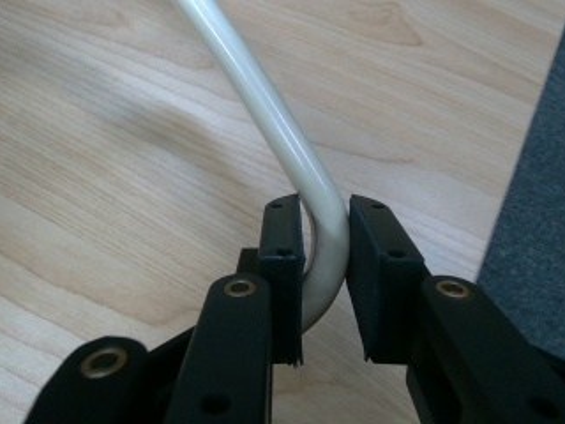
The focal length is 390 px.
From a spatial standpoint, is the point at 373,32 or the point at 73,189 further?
the point at 373,32

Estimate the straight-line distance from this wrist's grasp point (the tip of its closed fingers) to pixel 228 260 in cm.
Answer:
4.9

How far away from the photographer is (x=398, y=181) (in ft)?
0.534

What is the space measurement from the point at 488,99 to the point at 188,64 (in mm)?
140

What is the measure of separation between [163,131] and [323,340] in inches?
4.21

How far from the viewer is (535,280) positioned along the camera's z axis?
798 mm

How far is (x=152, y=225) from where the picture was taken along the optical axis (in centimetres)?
15.1

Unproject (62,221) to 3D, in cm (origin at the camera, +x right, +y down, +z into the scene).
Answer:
(-8.5, 0.4, 14.9)

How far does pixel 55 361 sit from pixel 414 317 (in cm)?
12.4

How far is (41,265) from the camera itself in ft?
0.470

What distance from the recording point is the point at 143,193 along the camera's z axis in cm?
15.4

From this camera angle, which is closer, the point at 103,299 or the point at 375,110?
the point at 103,299

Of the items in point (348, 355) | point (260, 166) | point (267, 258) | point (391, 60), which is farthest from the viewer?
point (391, 60)

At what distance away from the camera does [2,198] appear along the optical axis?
5.91 inches

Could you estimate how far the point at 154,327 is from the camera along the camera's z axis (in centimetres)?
13.9

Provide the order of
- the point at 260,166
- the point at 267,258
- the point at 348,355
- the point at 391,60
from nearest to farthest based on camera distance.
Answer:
the point at 267,258 < the point at 348,355 < the point at 260,166 < the point at 391,60

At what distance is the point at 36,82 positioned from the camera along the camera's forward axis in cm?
16.6

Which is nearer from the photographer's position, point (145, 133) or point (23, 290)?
point (23, 290)

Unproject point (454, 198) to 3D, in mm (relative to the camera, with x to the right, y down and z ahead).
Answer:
(73, -6, 162)

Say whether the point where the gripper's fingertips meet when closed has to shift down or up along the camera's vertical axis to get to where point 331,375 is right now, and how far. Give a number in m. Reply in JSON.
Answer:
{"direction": "down", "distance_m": 0.052}

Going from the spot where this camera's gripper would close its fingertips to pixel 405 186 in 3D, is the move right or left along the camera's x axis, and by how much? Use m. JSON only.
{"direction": "right", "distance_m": 0.042}

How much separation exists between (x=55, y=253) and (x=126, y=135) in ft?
0.179

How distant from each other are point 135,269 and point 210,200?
3.9 centimetres

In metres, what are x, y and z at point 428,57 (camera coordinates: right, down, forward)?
(0.070, -0.075, 0.184)

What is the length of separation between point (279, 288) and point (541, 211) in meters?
0.952

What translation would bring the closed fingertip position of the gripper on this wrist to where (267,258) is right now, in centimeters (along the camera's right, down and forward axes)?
(-1.3, 0.3, -3.7)

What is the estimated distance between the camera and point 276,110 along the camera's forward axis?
0.095 meters
